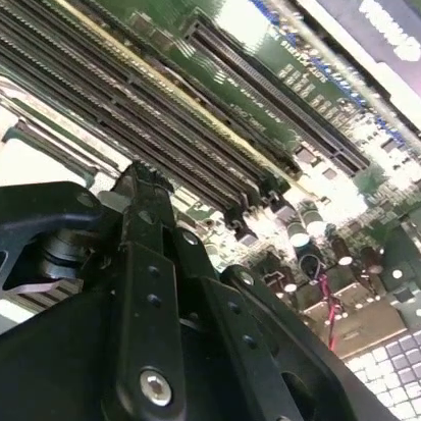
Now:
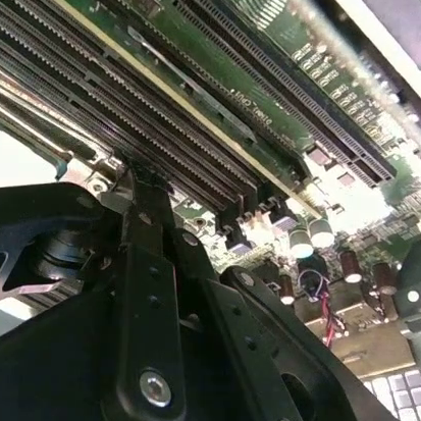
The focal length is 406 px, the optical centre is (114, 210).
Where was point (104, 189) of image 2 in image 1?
hidden
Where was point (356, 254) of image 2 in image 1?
[344, 241]
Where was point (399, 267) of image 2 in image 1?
[382, 251]
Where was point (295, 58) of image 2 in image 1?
[279, 76]
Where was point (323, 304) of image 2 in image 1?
[323, 286]
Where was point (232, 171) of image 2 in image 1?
[235, 174]
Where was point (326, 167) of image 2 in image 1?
[313, 165]
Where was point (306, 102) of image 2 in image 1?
[292, 108]
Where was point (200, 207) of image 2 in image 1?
[209, 208]
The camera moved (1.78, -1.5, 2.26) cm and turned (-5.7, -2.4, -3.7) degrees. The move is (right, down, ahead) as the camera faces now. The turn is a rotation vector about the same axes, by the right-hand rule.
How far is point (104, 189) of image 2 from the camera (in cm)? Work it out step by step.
Same point in image 1: hidden, so can't triangulate
Depth ≈ 15.8 cm
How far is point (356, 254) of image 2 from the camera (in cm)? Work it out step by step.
Same point in image 1: (344, 241)
Lens distortion: small
Corrected for the turn = (344, 241) rotated by (5.7, 2.4, 3.7) degrees = (365, 216)
Disparity in y = 216 − 254 = -38 px
Pixels from centre = 216 − 210 = 6 px
Depth = (focal length × move down − pixels from centre × move ahead) / disparity = (406 × (-1.5) − 6 × 2.26) / (-38) = (-609 − 13.56) / (-38) = -622.56 / (-38) = 16.4 cm
